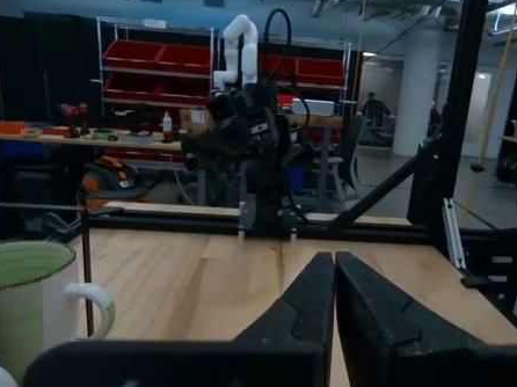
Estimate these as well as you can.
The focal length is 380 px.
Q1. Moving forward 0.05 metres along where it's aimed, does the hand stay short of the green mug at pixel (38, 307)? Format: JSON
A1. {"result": true}

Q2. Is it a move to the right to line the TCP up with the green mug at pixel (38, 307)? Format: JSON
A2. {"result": false}

